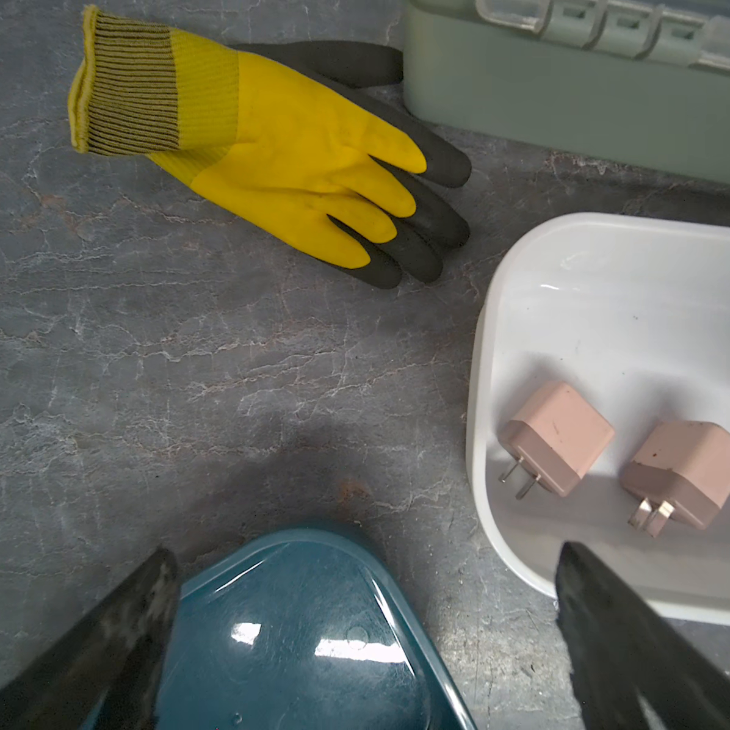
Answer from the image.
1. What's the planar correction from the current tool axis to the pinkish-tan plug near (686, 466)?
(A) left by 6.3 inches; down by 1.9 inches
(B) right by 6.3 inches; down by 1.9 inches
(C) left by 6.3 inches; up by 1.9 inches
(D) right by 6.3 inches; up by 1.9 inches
B
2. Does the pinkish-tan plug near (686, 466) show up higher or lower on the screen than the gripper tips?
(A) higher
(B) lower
A
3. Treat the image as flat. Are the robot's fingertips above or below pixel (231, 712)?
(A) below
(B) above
B
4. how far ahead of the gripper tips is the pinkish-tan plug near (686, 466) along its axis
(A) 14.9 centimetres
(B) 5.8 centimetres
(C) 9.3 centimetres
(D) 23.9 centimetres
C
